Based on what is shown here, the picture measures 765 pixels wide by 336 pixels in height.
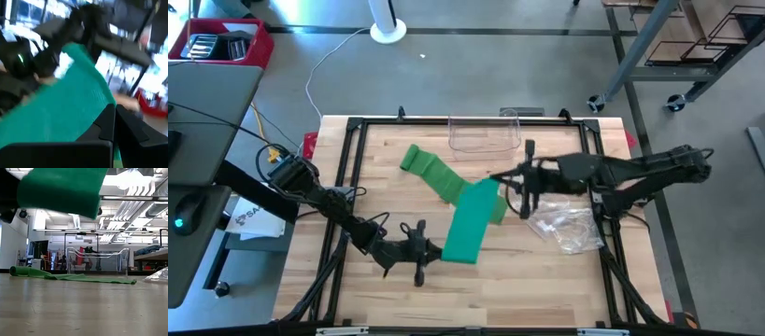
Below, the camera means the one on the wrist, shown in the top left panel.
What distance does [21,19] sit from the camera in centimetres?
329.4

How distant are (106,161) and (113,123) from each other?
0.039m

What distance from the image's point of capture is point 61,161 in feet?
0.122

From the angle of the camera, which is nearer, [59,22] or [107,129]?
[107,129]

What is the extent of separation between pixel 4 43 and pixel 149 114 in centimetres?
248.6

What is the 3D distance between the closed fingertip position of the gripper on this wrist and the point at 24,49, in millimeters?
311

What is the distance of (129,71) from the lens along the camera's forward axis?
3.093 m

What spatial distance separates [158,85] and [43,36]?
2874mm

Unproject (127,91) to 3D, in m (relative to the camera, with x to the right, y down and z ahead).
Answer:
(0.798, 0.142, 2.718)

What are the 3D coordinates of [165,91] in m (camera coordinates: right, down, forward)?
(1.650, 0.155, 2.873)

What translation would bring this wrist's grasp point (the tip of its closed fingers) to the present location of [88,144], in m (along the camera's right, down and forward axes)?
(-0.022, -0.005, -0.071)

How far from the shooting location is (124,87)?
2851mm

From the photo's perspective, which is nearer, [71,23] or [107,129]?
[107,129]

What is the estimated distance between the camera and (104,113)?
0.088 meters

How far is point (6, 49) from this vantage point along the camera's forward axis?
0.341 m

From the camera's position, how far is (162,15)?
2.801 m

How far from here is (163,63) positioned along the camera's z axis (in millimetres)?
2296

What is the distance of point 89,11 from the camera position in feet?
1.446

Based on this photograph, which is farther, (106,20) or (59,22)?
(59,22)

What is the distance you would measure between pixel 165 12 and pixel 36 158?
11.376 feet

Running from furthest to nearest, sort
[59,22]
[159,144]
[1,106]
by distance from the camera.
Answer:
[59,22] > [1,106] > [159,144]

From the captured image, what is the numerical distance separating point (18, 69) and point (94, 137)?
1.125 feet

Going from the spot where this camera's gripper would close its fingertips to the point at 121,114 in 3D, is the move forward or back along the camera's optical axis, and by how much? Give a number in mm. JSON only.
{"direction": "back", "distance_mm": 22}

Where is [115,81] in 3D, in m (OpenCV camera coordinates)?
(0.627, -0.051, 2.943)

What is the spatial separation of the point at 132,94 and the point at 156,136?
2.731 m

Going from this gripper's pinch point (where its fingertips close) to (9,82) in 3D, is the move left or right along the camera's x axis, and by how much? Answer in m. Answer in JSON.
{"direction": "left", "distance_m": 0.183}

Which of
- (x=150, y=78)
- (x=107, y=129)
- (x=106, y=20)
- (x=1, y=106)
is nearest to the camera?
(x=107, y=129)
